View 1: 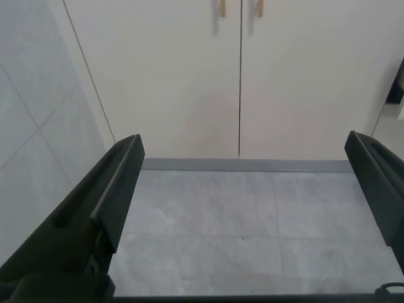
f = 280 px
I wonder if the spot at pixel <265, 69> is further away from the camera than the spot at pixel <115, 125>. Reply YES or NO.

NO

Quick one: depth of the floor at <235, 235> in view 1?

~0.809 meters

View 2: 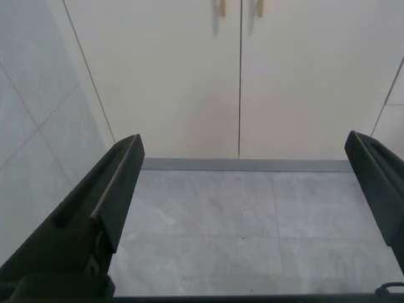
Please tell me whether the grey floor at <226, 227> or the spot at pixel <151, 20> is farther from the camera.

the grey floor at <226, 227>

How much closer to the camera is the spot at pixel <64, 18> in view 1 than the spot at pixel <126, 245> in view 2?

0.163 meters

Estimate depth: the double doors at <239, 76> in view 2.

~0.700 meters

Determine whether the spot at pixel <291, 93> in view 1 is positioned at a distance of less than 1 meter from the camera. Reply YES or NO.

YES

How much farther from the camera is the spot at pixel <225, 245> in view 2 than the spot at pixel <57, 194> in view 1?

0.117 meters

